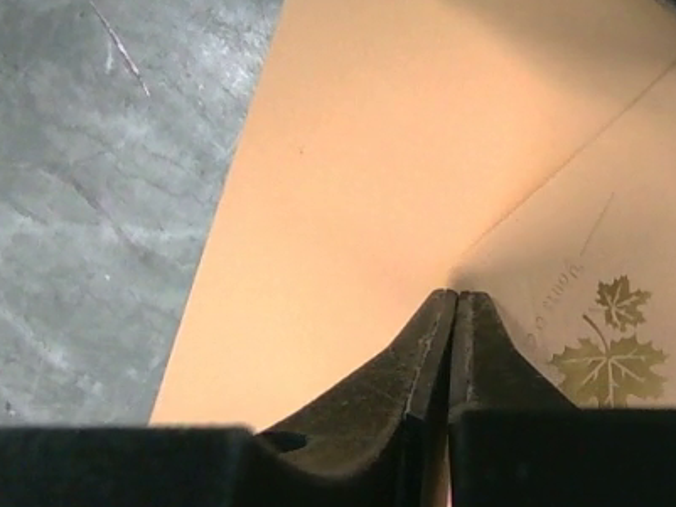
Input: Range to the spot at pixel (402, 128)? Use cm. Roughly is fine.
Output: 14
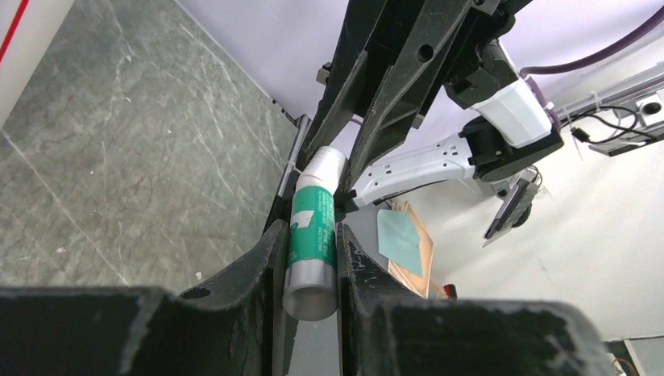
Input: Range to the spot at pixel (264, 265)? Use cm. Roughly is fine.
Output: 9
